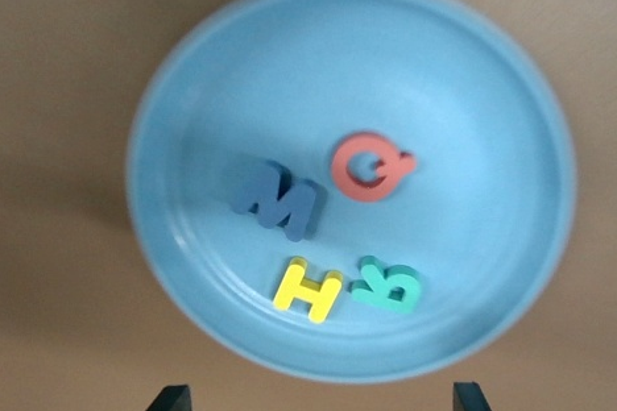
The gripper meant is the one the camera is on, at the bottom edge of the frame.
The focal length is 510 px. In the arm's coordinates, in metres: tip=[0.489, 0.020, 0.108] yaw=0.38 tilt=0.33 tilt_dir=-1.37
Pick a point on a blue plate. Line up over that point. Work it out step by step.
Blue plate: at (485, 90)
Where the gripper would land: (345, 241)
Error right in the image ≈ 0.062 m
Error up in the image ≈ 0.077 m
Image right, in the arm's axes = (cos(yaw), sin(yaw)) = (cos(0.38), sin(0.38)) = (0.929, 0.371)
Image up, in the arm's axes = (-sin(yaw), cos(yaw)) = (-0.371, 0.929)
Move = error right × image right + error up × image up = 0.062 × (0.929, 0.371) + 0.077 × (-0.371, 0.929) = (0.029, 0.095) m
Target = tip + move = (0.489, 0.020) + (0.029, 0.095) = (0.518, 0.115) m
Distance to move = √(0.029² + 0.095²) = 0.099 m
Lined up already (within 0.02 m)? 0.099 ≥ 0.02, so no
